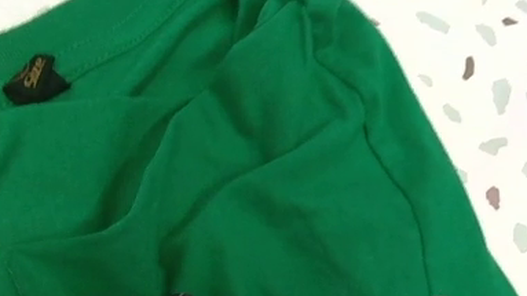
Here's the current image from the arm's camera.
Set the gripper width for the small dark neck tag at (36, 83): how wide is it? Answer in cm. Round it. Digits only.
1
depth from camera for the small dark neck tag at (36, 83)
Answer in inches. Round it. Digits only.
7
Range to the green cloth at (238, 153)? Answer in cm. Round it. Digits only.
19
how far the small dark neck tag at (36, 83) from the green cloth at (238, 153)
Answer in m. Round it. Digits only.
0.07
